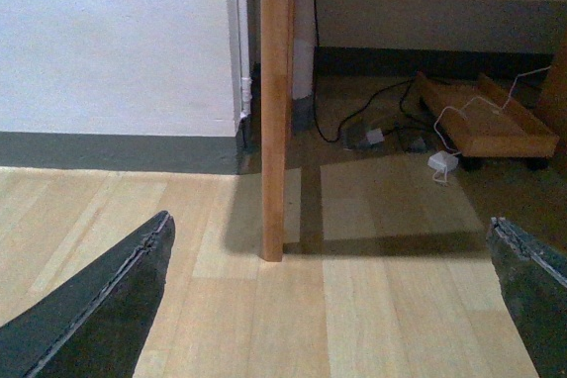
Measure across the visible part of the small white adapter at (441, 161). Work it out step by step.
Real size: about 6.7 cm
Opposite edges: (431, 156), (455, 168)
Size in the image = sqrt((455 - 431)^2 + (168 - 156)^2) = 27 px
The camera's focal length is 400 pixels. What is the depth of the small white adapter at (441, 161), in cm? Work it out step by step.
Distance = focal length * real size / size in the image = 400 * 6.7 / 27 = 99.3 cm
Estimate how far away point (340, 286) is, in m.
0.712
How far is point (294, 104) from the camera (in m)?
1.098
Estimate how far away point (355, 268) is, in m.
0.749
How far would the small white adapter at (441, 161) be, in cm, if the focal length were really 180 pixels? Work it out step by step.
Distance = focal length * real size / size in the image = 180 * 6.7 / 27 = 44.7 cm
